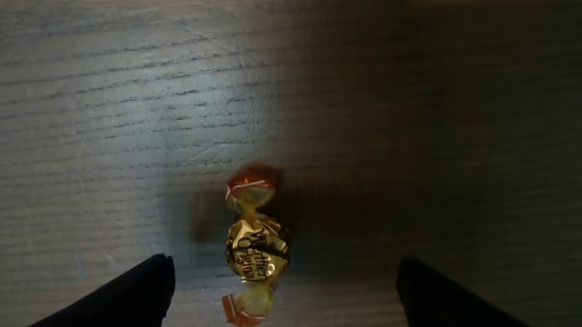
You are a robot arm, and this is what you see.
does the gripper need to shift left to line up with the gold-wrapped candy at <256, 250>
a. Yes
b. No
a.
